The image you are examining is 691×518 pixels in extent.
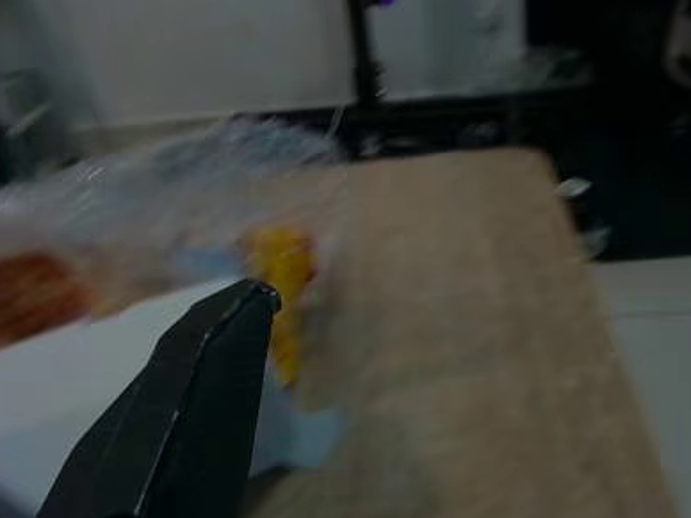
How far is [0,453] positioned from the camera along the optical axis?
0.882 ft

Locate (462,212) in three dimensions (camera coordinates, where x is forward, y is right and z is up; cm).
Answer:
(44.7, 7.2, 2.9)

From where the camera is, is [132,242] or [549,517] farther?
[132,242]

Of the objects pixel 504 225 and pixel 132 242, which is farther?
pixel 504 225

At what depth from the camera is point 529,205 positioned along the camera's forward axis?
17.45 inches

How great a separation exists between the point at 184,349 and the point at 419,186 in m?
0.406

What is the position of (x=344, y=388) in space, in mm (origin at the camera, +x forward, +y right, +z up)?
(335, 0, -58)

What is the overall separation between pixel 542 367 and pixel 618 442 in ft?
0.170

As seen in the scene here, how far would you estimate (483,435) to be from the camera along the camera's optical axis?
0.301 metres

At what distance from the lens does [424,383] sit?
12.98 inches

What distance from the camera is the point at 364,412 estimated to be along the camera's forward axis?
0.322 m

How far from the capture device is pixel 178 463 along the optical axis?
0.245 feet

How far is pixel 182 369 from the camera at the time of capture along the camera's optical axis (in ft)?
0.270

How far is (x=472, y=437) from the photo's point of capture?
30.2 centimetres

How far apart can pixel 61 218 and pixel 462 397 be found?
20.4cm

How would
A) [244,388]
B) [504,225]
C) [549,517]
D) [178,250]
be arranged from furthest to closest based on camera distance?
[504,225], [178,250], [549,517], [244,388]

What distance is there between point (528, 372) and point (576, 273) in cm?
8.1

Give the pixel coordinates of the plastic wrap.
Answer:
[130,182]
